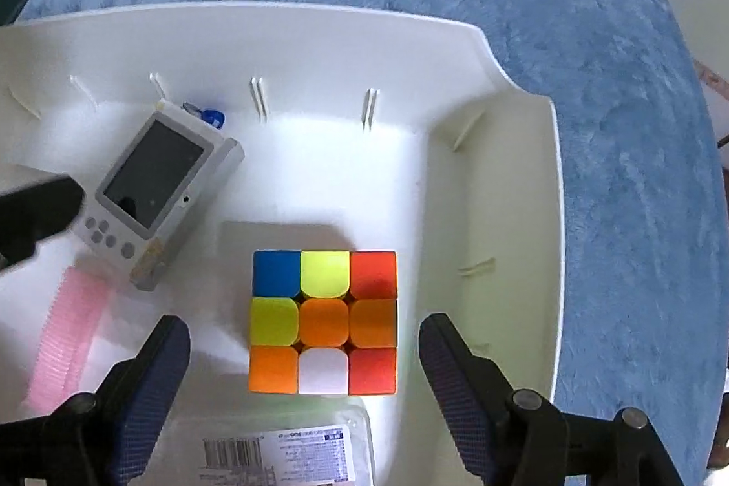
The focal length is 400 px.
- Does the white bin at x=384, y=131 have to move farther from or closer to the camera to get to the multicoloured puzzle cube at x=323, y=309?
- Closer
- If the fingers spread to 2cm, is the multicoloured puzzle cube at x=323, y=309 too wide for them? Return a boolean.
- True
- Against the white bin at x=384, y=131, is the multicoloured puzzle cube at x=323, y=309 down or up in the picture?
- Down
